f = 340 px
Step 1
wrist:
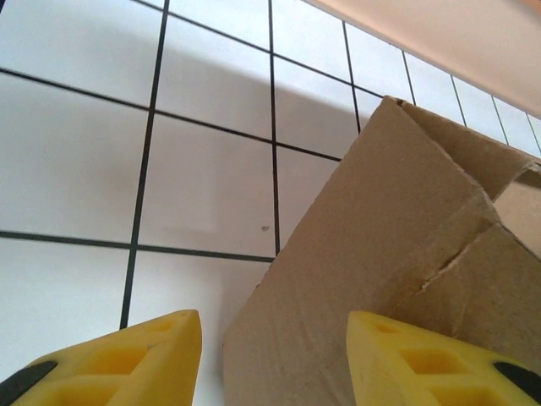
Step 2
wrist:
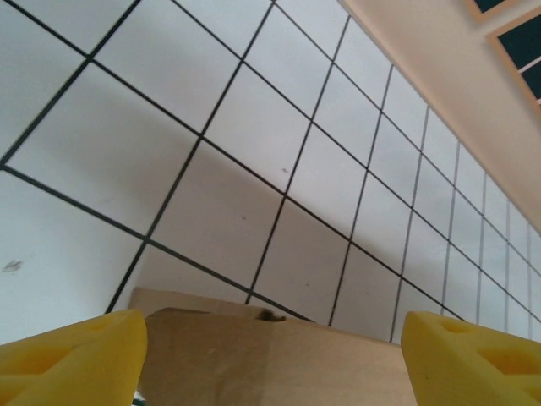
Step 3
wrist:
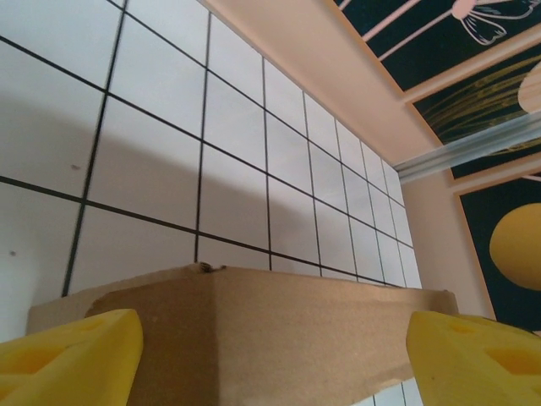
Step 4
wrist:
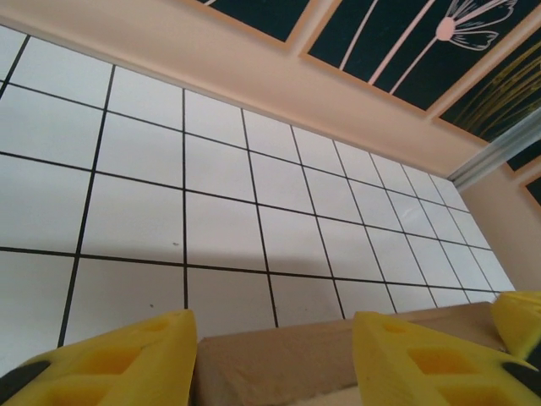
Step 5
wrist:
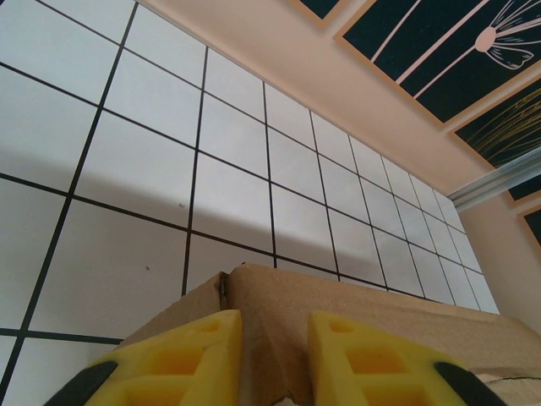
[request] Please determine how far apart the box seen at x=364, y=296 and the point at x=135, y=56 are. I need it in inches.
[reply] 14.0
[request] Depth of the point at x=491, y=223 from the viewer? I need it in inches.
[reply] 32.0
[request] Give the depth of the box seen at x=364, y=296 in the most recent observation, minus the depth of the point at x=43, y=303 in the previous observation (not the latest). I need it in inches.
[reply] -4.3
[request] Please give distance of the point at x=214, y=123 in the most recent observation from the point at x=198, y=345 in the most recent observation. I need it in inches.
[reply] 14.0
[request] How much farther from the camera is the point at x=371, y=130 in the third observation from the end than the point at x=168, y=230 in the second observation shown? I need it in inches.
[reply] 18.9
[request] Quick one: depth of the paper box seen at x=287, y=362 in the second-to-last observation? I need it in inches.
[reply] 5.5
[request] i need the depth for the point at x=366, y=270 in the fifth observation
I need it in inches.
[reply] 17.8
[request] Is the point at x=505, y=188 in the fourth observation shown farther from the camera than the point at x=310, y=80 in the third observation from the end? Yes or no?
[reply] Yes
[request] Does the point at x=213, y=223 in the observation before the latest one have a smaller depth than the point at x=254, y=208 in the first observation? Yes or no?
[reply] No
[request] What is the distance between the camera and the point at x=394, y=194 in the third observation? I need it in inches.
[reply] 30.2
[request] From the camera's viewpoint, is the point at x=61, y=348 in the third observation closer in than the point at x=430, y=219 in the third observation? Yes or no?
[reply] Yes
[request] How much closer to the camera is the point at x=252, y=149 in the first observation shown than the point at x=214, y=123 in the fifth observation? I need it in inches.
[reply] 5.1
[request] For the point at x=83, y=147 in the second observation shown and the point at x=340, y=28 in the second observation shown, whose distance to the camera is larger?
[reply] point at x=340, y=28 in the second observation shown
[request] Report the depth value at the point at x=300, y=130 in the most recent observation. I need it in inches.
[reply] 20.6
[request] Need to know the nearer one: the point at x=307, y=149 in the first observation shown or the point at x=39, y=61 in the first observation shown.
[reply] point at x=39, y=61 in the first observation shown
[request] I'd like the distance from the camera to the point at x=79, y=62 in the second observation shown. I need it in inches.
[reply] 9.5
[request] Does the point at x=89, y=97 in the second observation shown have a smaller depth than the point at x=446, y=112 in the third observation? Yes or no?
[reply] Yes
